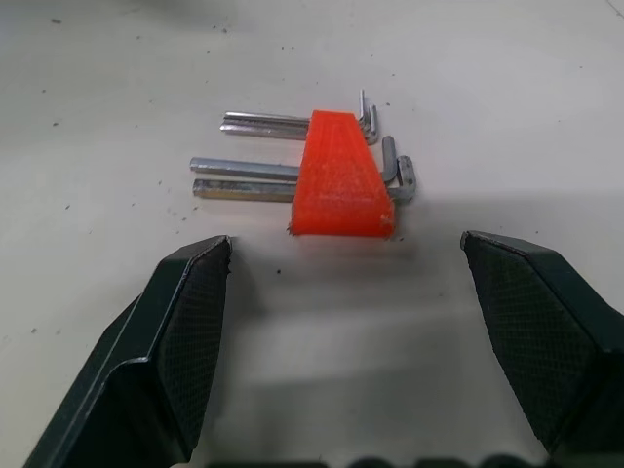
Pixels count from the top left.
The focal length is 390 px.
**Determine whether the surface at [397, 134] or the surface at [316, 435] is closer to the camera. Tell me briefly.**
The surface at [316, 435] is nearer.

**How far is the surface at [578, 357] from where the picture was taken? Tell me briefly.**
It's about 6.1 cm away.

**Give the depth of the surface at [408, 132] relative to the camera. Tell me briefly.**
12.9 cm, roughly.

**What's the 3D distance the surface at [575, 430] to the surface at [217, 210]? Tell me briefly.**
approx 9.1 cm

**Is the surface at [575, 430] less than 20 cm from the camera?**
Yep.

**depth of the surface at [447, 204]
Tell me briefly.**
That's 11.6 cm.

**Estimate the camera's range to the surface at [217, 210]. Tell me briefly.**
Depth: 10.7 cm.

